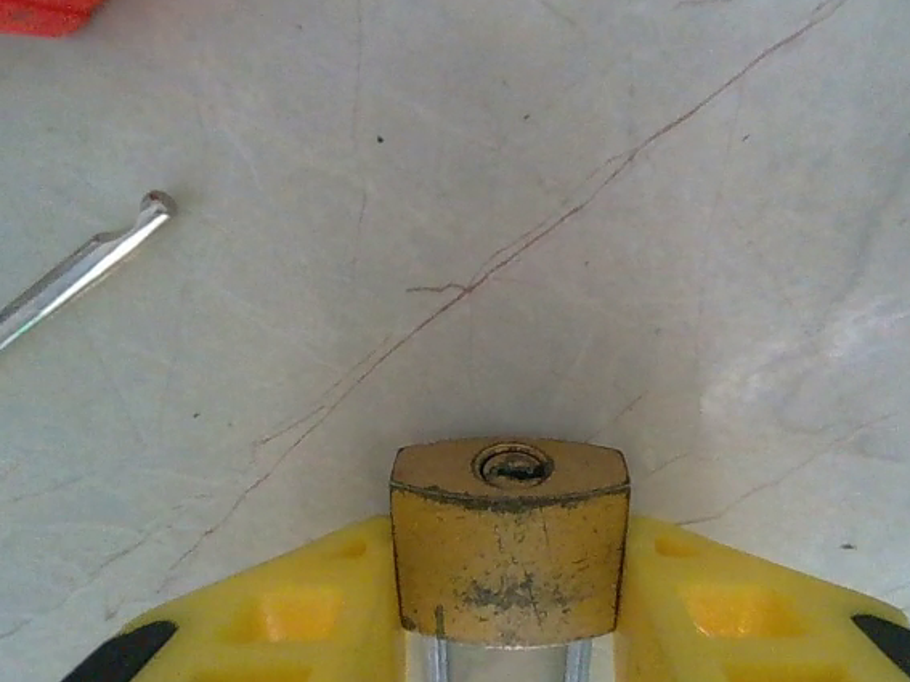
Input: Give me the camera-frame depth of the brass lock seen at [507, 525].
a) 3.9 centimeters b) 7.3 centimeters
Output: b
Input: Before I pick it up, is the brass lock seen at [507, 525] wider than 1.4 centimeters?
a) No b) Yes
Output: b
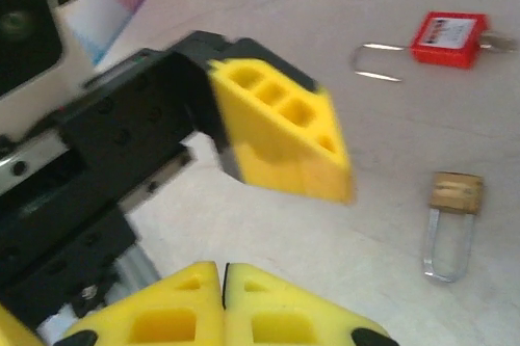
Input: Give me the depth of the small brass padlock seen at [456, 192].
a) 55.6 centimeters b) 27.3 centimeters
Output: b
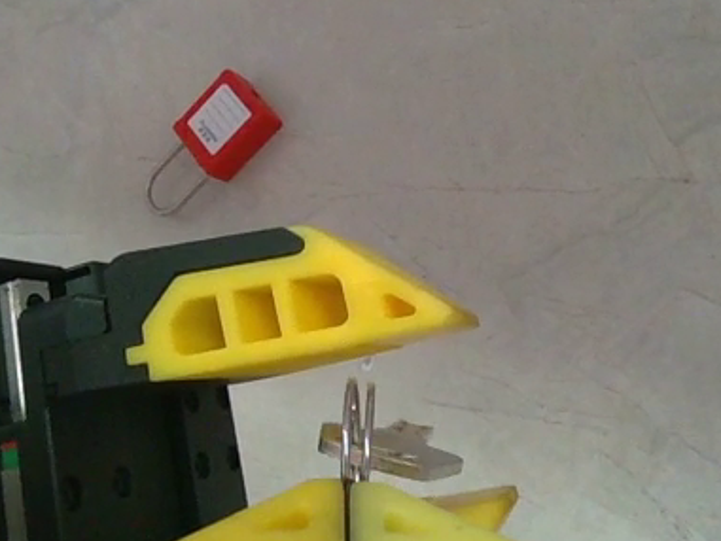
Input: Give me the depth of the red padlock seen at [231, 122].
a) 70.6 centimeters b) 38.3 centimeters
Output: b
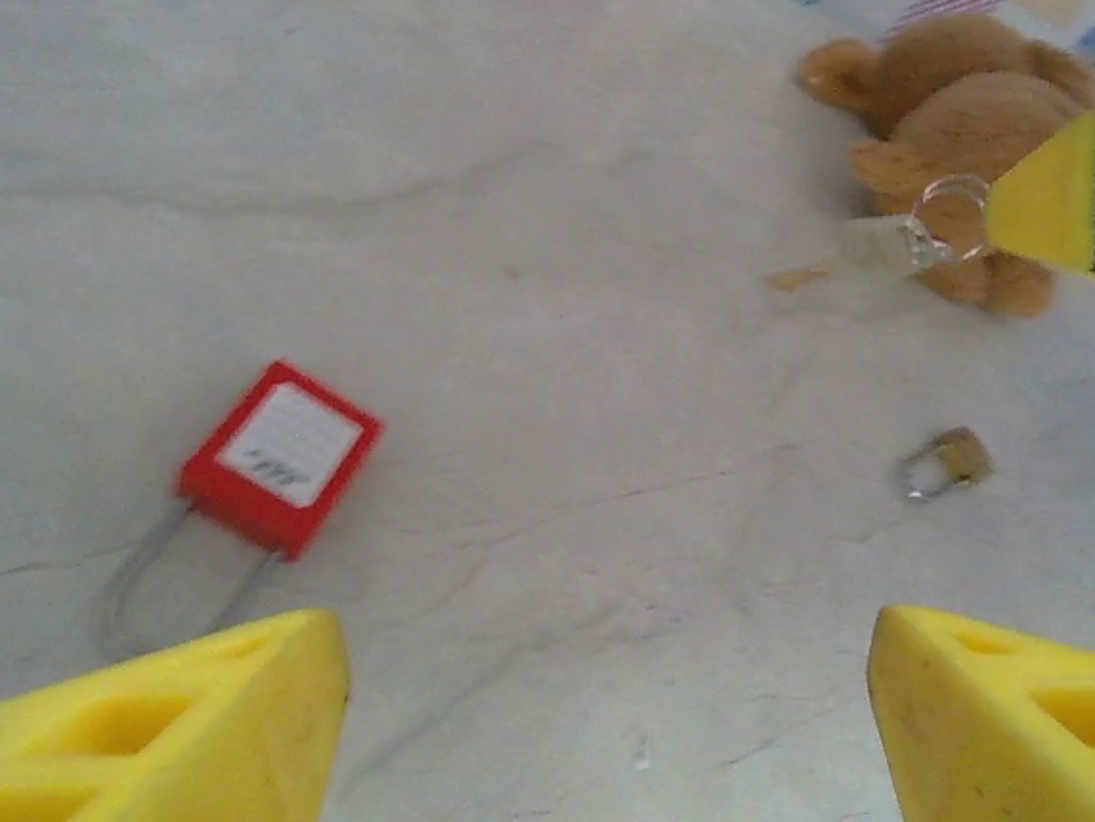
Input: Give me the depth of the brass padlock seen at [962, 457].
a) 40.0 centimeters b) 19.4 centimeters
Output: a
